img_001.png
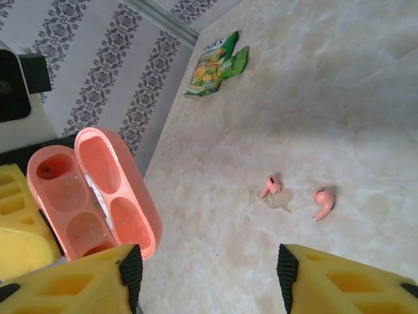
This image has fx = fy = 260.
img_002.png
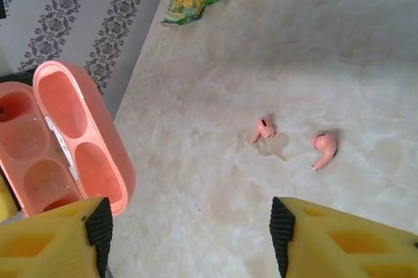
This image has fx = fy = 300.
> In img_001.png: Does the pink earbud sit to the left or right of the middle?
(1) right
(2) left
1
